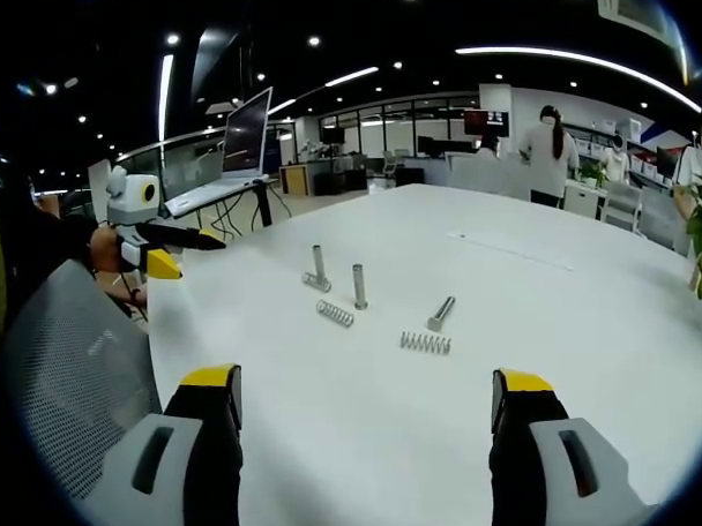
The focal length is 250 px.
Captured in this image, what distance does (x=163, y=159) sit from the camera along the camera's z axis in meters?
4.394

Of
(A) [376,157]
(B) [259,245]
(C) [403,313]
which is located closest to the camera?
(C) [403,313]

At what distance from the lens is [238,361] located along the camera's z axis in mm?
234

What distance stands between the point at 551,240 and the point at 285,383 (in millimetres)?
622

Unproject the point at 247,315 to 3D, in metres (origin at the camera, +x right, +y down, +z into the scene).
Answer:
(-0.143, 0.072, 0.310)

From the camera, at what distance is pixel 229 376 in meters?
0.087

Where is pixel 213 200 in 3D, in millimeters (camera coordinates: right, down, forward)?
(-321, -146, 491)

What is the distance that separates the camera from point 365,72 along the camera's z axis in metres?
3.856

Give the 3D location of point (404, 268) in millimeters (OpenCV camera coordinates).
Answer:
(87, 8, 392)

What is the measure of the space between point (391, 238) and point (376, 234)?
0.040 metres

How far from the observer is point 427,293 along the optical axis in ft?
1.056

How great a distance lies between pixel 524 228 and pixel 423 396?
0.559 m

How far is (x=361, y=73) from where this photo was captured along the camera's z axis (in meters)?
3.900

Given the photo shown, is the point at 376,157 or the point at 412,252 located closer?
the point at 412,252

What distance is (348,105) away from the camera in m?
5.613

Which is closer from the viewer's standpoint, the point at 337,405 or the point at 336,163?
the point at 337,405

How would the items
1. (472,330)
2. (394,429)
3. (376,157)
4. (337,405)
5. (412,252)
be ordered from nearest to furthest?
1. (394,429)
2. (337,405)
3. (472,330)
4. (412,252)
5. (376,157)

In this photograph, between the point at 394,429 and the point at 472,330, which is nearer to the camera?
the point at 394,429

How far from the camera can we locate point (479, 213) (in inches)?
25.71

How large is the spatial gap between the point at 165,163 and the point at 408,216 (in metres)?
6.609

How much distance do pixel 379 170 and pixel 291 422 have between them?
6348mm

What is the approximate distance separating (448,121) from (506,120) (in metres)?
3.238

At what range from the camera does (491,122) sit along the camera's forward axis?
241.2 cm
